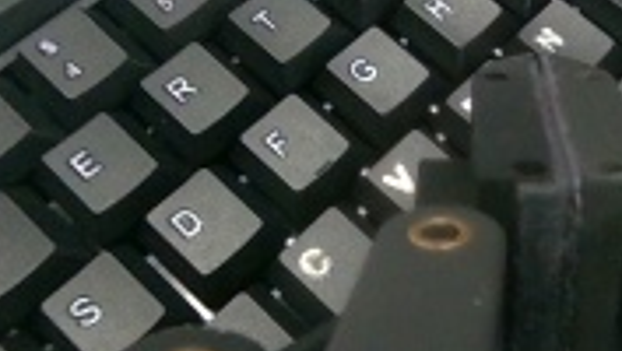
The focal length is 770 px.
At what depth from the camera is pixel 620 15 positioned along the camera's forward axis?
0.13 m

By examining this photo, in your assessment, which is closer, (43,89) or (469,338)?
(469,338)

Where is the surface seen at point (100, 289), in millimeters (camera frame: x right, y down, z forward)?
(-30, 17, 121)

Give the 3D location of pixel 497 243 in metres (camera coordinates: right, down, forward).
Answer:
(0.019, 0.007, 0.075)

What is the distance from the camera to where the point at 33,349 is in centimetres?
12.2

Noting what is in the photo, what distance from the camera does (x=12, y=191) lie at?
131 mm

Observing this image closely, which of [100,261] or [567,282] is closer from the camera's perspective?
[567,282]

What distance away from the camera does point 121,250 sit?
0.12 meters

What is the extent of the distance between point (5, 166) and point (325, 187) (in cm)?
5.0

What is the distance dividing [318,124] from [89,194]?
1.43 inches

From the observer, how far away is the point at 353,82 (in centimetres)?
13.1

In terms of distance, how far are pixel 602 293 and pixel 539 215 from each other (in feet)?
0.04

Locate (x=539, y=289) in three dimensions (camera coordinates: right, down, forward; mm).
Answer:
(25, 13, 82)

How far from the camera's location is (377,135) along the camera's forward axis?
128 mm

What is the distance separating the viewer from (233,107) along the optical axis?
0.431 ft

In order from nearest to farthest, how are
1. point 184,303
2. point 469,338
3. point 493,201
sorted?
point 469,338, point 493,201, point 184,303

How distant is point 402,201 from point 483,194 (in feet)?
0.12

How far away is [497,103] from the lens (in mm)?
96

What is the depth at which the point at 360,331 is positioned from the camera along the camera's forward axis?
0.07 metres

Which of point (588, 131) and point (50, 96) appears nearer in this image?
point (588, 131)

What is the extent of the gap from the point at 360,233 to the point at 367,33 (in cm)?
3.7

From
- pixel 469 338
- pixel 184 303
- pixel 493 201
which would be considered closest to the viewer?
pixel 469 338
